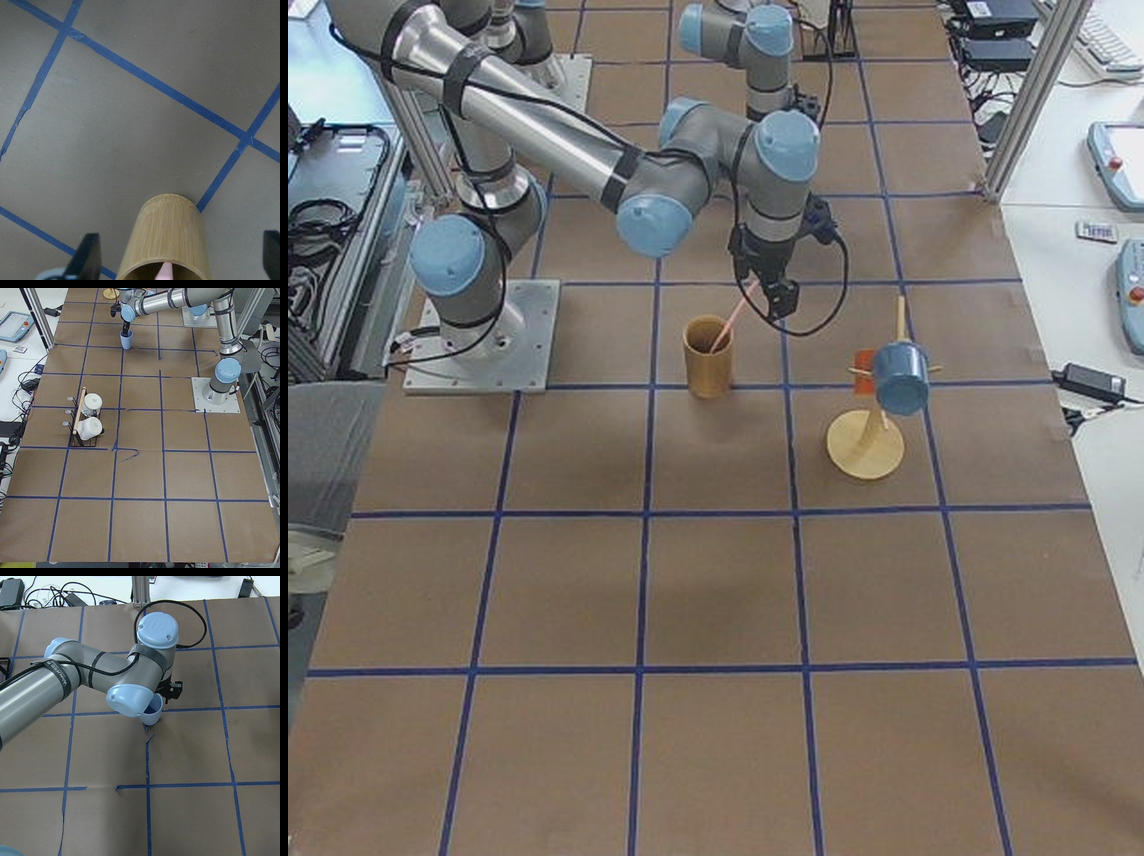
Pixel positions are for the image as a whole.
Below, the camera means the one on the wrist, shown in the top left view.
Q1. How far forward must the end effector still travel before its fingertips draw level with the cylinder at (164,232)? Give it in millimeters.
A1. ~74 mm

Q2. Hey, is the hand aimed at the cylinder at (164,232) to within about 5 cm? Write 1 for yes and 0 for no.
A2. 1

